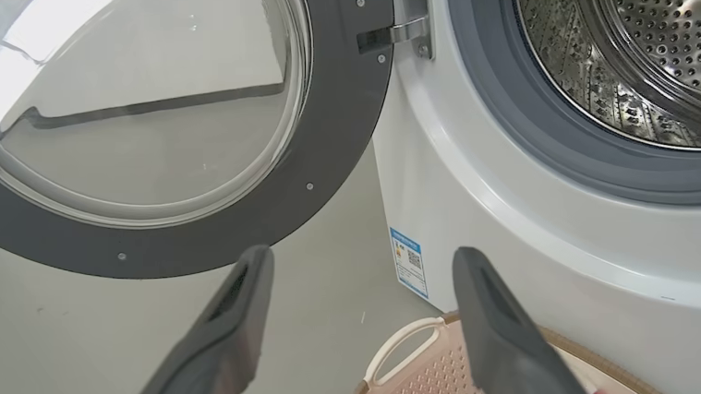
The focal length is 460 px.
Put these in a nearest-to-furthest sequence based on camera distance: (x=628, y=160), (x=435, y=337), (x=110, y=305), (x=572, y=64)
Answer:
(x=628, y=160), (x=435, y=337), (x=572, y=64), (x=110, y=305)

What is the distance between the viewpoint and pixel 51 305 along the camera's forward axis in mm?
911

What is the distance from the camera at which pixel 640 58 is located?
25.64 inches

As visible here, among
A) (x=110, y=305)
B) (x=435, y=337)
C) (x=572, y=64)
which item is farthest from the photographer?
(x=110, y=305)

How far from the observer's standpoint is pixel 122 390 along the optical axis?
68.4cm

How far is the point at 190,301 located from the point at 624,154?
29.62 inches

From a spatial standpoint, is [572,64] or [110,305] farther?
[110,305]

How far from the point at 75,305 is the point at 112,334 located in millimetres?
157

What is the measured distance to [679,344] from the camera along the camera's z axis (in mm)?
364

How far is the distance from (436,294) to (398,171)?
0.197 meters

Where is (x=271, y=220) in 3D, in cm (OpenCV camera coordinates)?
(-8.8, 2.7, 49.7)

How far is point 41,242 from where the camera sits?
16.83 inches

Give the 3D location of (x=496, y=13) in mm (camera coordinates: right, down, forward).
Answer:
(141, -177, 449)

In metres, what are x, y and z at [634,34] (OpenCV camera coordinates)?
(0.405, -0.231, 0.652)

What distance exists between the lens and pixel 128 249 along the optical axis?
0.459 metres

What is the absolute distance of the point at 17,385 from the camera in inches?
28.81

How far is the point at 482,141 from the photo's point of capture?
0.471 meters

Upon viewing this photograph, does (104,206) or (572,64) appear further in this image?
(572,64)

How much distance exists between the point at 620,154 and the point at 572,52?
0.339 metres

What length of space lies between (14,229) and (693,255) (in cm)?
58.3

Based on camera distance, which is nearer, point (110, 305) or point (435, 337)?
point (435, 337)

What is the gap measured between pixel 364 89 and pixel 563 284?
27.8cm

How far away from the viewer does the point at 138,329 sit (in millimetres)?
808
